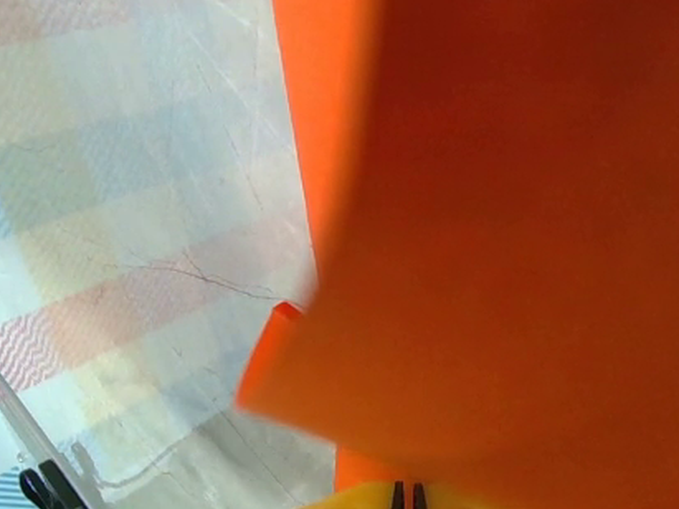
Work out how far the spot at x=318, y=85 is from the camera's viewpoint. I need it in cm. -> 7.6 cm
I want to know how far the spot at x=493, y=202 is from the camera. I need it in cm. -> 6.1 cm
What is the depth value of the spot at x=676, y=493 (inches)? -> 2.2 in
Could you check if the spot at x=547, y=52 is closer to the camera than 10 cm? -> Yes
